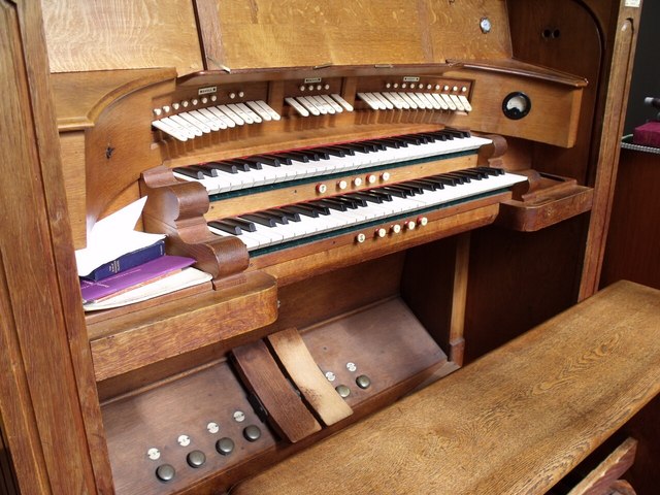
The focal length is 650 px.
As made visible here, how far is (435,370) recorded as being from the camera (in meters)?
2.80

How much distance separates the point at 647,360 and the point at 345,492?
38.6 inches

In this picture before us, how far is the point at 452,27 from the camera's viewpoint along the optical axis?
2438mm

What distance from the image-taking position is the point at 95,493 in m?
1.32

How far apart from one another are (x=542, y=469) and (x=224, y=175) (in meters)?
1.04

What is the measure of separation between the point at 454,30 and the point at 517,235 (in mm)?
902

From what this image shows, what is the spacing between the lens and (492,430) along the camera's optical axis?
145 centimetres

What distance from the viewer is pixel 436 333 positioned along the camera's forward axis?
2.89 metres

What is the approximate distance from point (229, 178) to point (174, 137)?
0.18 m

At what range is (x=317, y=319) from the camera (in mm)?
2527

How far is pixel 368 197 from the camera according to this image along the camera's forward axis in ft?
6.47

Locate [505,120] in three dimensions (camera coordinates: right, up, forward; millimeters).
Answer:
(683, 494, 2508)

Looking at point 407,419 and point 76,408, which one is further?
point 407,419

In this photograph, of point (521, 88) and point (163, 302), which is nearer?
point (163, 302)

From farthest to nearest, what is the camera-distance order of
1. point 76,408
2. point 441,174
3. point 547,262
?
point 547,262 → point 441,174 → point 76,408

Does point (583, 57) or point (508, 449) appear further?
point (583, 57)

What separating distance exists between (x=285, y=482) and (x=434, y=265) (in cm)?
167

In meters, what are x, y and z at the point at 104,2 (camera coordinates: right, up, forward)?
(-0.56, 0.61, 1.60)

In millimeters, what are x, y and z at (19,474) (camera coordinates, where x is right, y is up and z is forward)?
(-582, -425, 1208)

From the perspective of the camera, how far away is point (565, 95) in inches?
95.9

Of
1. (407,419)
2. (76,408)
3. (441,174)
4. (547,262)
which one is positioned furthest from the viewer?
(547,262)

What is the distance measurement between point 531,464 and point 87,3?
4.83 feet

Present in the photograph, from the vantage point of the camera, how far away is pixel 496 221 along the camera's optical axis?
7.70ft
